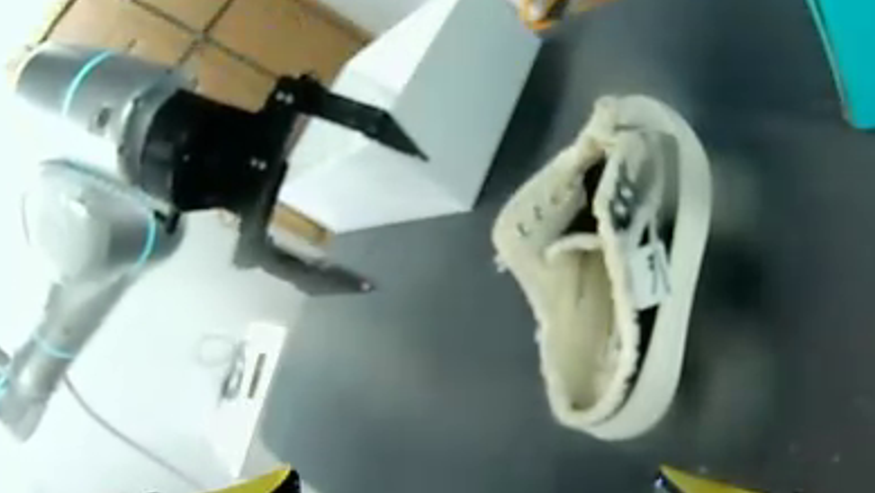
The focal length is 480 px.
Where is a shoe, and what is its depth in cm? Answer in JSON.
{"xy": [576, 266], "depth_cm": 31.2}
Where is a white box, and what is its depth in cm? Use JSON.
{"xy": [446, 70], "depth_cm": 49.2}
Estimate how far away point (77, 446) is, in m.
1.084
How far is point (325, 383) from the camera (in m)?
0.619
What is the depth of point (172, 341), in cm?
131.4
